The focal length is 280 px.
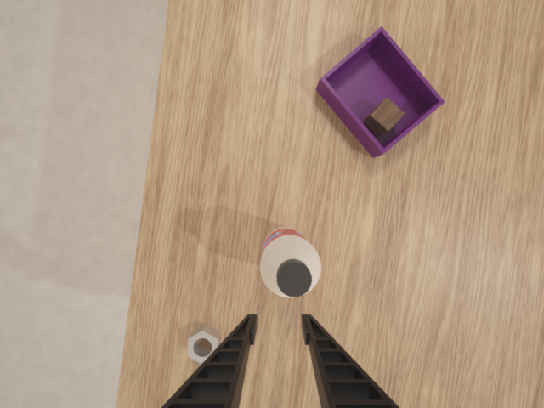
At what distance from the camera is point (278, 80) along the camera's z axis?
385mm

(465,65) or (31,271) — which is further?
(31,271)

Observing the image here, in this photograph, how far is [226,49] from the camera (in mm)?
384

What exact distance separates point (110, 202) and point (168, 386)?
1114 mm

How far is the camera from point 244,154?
0.386 m

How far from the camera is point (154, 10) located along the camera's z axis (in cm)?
128.8

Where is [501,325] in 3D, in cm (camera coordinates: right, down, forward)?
(31.5, 16.6, 39.1)

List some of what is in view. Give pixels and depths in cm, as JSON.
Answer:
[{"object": "tray", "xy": [374, 82], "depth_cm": 38.3}, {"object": "nut", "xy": [199, 350], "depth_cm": 37.9}, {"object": "cube", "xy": [383, 117], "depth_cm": 35.3}, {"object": "bottle", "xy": [292, 269], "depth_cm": 24.1}]

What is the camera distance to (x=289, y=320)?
1.276 ft

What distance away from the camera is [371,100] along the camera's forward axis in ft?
1.257

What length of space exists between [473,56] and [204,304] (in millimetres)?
498

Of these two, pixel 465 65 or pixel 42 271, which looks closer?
pixel 465 65

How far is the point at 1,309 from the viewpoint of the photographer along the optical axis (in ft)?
4.261

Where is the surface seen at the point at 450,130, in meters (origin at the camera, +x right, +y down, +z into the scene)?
(0.244, -0.100, 0.387)

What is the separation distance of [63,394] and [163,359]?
139.1 cm

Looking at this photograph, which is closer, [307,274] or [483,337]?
[307,274]

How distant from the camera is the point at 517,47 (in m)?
0.387

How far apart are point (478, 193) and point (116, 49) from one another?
1501 millimetres
